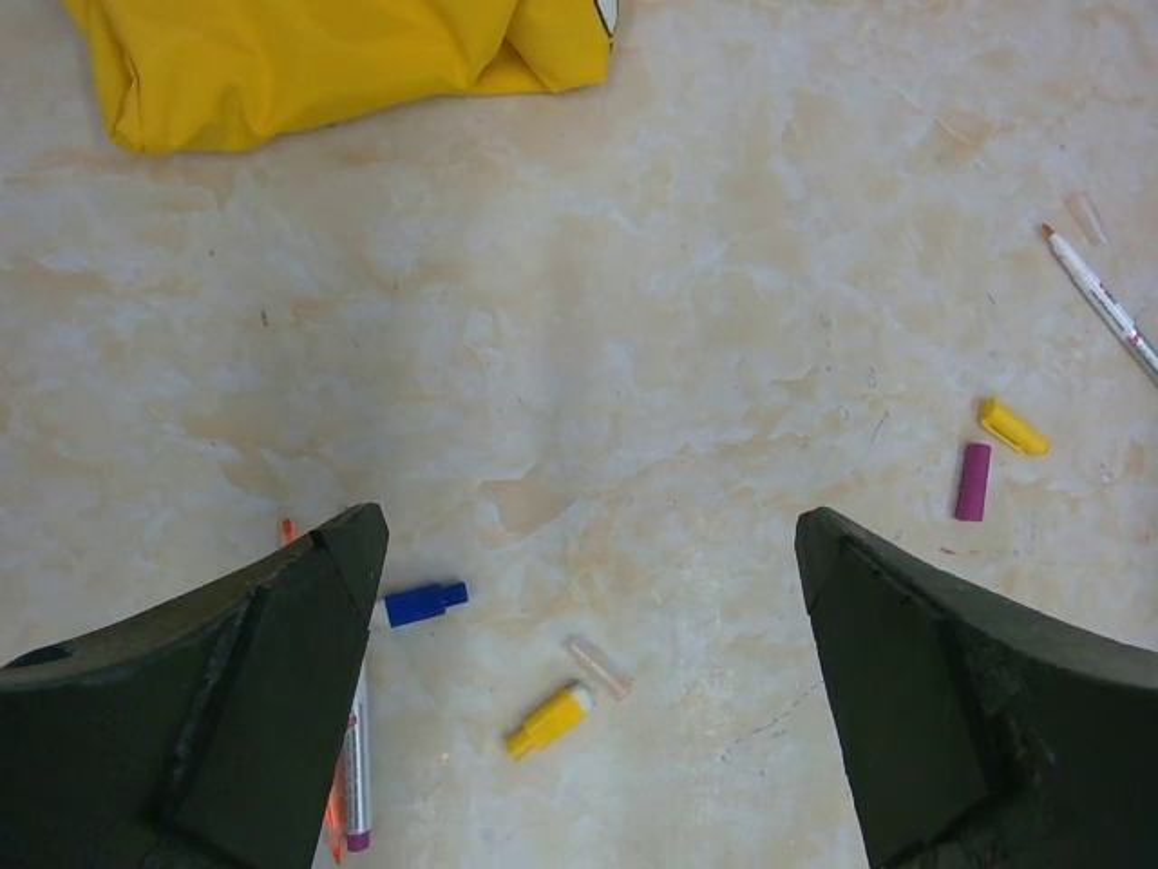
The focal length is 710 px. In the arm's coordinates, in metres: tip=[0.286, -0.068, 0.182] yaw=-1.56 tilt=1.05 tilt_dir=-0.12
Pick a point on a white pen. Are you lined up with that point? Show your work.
White pen: at (1088, 281)
Going straight down, the gripper lands at: (512, 539)
Offset right in the image ~ 0.326 m
Offset up in the image ~ 0.147 m
Image right, in the arm's axes = (cos(yaw), sin(yaw)) = (cos(-1.56), sin(-1.56)) = (0.011, -1.000)
Image up, in the arm's axes = (-sin(yaw), cos(yaw)) = (1.000, 0.011)
Move = offset right * image right + offset up * image up = 0.326 * (0.011, -1.000) + 0.147 * (1.000, 0.011) = (0.151, -0.324) m
Goal = tip + move = (0.286, -0.068) + (0.151, -0.324) = (0.437, -0.392) m
Distance to move = sqrt(0.151**2 + (-0.324)**2) = 0.357 m
Lined up (within 0.02 m)? 0.357 >= 0.02, so no
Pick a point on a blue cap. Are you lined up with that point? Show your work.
Blue cap: at (417, 605)
Going straight down, the gripper lands at: (512, 539)
Offset right in the image ~ -0.039 m
Offset up in the image ~ -0.027 m
Image right, in the arm's axes = (cos(yaw), sin(yaw)) = (cos(-1.56), sin(-1.56)) = (0.011, -1.000)
Image up, in the arm's axes = (-sin(yaw), cos(yaw)) = (1.000, 0.011)
Move = offset right * image right + offset up * image up = -0.039 * (0.011, -1.000) + (-0.027) * (1.000, 0.011) = (-0.027, 0.039) m
Goal = tip + move = (0.286, -0.068) + (-0.027, 0.039) = (0.259, -0.029) m
Distance to move = sqrt((-0.027)**2 + 0.039**2) = 0.047 m
Lined up (within 0.02 m)? 0.047 >= 0.02, so no
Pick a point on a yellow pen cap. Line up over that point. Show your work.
Yellow pen cap: at (999, 420)
Going straight down, the gripper lands at: (512, 539)
Offset right in the image ~ 0.254 m
Offset up in the image ~ 0.062 m
Image right, in the arm's axes = (cos(yaw), sin(yaw)) = (cos(-1.56), sin(-1.56)) = (0.011, -1.000)
Image up, in the arm's axes = (-sin(yaw), cos(yaw)) = (1.000, 0.011)
Move = offset right * image right + offset up * image up = 0.254 * (0.011, -1.000) + 0.062 * (1.000, 0.011) = (0.065, -0.253) m
Goal = tip + move = (0.286, -0.068) + (0.065, -0.253) = (0.351, -0.321) m
Distance to move = sqrt(0.065**2 + (-0.253)**2) = 0.261 m
Already lined up (within 0.02 m)? 0.261 >= 0.02, so no
